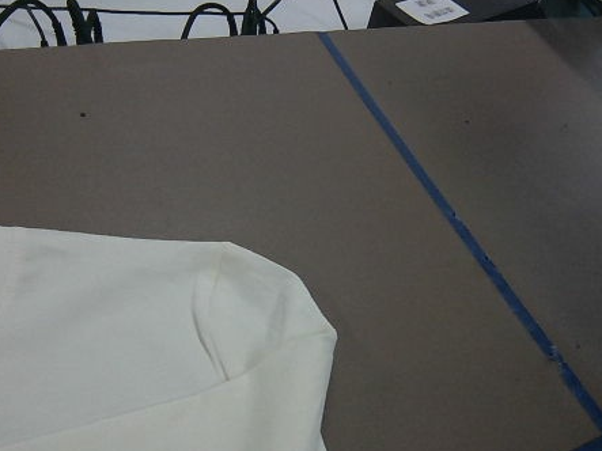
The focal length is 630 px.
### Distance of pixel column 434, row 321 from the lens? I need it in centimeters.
Approximately 37 cm.

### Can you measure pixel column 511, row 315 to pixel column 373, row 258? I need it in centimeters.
Approximately 9 cm.

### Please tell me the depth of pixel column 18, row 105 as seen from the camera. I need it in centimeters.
Approximately 43 cm.

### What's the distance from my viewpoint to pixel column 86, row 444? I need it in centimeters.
Approximately 29 cm.

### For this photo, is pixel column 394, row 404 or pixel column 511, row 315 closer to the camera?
Pixel column 394, row 404.

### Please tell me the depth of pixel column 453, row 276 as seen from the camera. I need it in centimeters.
Approximately 40 cm.

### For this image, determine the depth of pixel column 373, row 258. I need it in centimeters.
Approximately 40 cm.

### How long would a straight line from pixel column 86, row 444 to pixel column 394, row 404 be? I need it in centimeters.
Approximately 15 cm.

